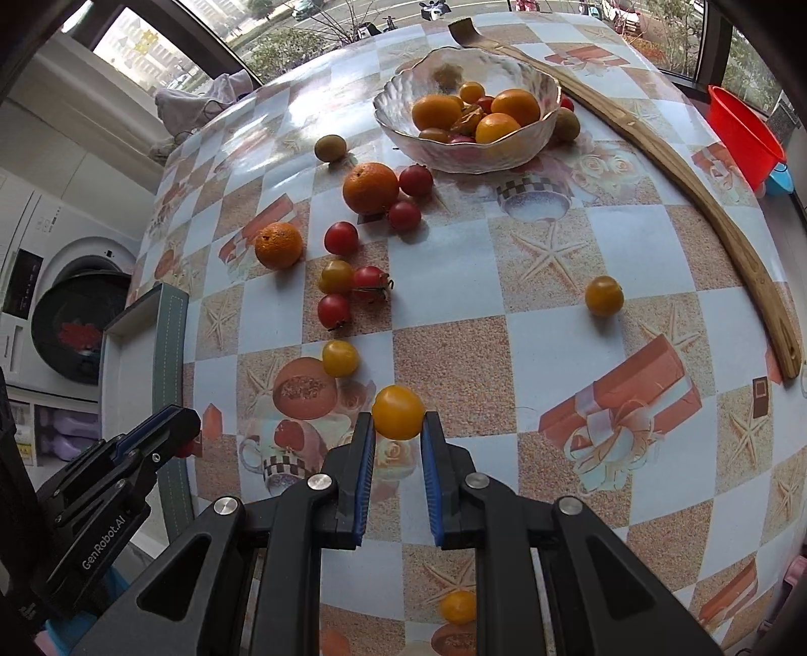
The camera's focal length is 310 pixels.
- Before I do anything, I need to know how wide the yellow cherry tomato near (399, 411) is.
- 0.8 inches.
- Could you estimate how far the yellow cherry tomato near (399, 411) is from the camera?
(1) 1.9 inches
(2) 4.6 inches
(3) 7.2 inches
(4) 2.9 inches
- 2
